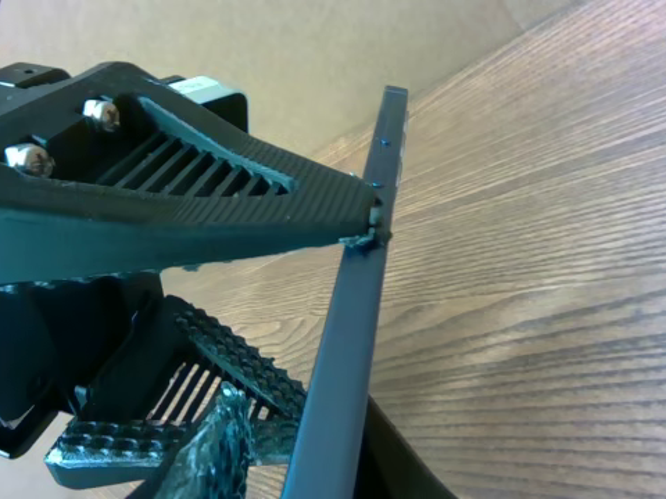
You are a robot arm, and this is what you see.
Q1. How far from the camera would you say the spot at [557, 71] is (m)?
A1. 0.358 meters

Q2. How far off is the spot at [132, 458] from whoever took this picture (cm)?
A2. 11.8 centimeters

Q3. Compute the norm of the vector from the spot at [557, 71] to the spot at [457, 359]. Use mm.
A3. 237 millimeters

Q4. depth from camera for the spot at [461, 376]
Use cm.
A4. 29.3 centimeters

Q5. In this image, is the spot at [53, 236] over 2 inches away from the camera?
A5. yes

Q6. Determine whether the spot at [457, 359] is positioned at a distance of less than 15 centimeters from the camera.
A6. no

